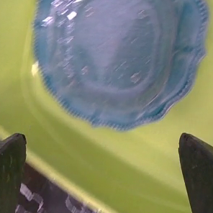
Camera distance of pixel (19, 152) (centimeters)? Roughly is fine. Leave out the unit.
14
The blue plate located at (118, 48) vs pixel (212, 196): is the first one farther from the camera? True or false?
true
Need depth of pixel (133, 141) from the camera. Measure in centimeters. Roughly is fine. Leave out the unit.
33
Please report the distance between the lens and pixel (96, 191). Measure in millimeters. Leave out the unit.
287
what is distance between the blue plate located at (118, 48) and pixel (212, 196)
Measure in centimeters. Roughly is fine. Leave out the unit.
24
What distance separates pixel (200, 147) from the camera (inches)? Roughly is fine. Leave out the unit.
5
